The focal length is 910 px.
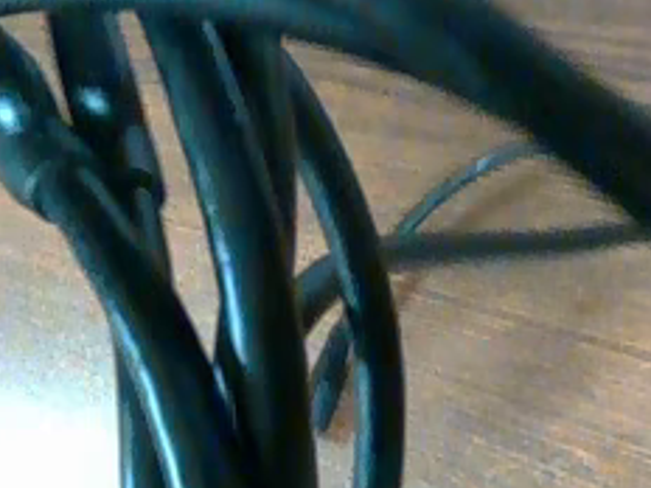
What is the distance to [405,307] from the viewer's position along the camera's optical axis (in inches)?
13.18

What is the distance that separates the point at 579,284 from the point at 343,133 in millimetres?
116

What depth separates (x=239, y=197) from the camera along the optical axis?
80 millimetres

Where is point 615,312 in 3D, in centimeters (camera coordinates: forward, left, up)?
(29.7, -9.2, -2.2)

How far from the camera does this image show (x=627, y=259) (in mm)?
300

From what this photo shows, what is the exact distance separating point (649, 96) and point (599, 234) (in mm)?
49

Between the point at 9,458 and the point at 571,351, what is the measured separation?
26.4 cm

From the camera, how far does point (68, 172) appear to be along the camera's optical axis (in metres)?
0.087

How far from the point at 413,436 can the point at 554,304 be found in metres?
0.066

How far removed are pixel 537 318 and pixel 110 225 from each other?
0.243 meters

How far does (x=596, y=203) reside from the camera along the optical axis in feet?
1.022

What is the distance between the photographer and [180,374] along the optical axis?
78mm

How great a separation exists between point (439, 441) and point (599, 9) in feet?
0.525

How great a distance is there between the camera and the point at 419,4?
6.7cm

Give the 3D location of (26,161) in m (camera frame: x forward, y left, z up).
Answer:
(0.089, 0.030, 0.008)

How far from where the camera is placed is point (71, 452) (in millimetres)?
397

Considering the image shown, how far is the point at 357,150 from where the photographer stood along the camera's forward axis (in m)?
0.365

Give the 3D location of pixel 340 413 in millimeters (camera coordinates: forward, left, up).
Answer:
(332, -5, -62)
